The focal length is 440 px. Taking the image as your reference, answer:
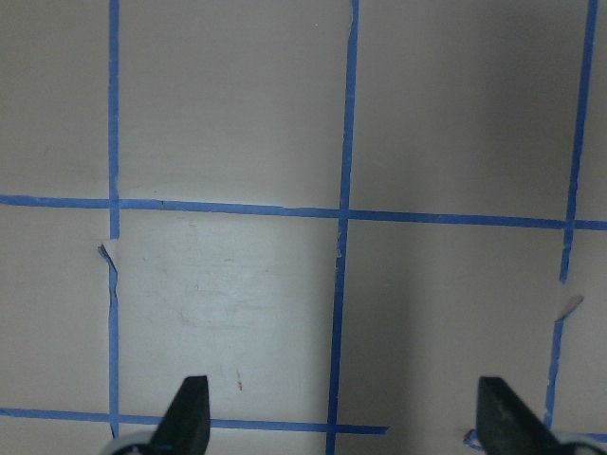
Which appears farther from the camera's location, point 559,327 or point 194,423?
point 559,327

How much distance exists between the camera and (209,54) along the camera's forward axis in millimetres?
446

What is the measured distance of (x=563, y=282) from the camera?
0.475 metres

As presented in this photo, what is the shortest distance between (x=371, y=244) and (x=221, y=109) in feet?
0.689

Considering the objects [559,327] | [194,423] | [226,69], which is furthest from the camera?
[559,327]

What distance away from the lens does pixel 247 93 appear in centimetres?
45.0

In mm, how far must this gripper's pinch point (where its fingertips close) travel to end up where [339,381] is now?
344

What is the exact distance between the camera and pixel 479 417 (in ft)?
0.475

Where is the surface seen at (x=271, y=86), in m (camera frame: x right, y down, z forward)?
(-0.035, -0.146, 0.450)

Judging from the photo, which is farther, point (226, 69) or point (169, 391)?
point (169, 391)

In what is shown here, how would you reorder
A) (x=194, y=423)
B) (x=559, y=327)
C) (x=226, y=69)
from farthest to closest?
1. (x=559, y=327)
2. (x=226, y=69)
3. (x=194, y=423)

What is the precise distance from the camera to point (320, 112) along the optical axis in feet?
1.487

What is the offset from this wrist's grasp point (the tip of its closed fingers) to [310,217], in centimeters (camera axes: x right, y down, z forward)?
(-0.8, -7.0, 30.5)

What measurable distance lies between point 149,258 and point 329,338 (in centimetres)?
21.2

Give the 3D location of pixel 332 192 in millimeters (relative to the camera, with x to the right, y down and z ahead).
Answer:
(28, -38, 462)

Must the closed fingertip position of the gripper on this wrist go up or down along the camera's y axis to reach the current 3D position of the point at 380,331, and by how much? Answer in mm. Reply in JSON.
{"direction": "down", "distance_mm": 54}

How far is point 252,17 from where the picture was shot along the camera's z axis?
443 millimetres

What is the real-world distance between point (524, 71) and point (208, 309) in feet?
1.357

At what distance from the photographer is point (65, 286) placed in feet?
1.547

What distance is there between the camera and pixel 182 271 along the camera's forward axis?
47.1 centimetres

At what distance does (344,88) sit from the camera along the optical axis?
451 millimetres

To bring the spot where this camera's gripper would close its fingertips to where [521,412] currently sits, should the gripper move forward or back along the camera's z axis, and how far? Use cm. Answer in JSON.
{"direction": "back", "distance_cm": 4.1}

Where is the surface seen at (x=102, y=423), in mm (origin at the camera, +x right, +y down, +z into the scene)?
(-226, 216, 488)

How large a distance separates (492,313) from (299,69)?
0.331 m

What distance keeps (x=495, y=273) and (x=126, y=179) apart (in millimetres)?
404

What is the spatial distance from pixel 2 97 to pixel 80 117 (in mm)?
82

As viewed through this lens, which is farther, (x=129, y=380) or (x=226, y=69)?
(x=129, y=380)
